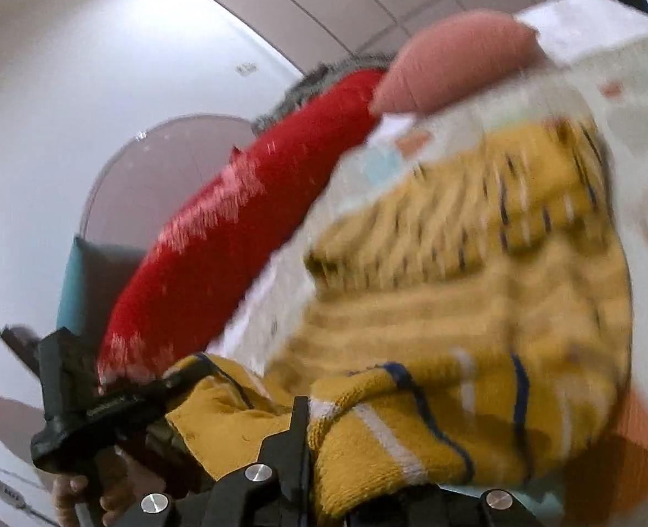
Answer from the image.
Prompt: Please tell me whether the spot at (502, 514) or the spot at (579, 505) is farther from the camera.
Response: The spot at (579, 505) is further away.

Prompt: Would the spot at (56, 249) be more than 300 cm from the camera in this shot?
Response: No.

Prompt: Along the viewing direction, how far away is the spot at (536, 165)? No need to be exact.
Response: Estimated at 22 cm.

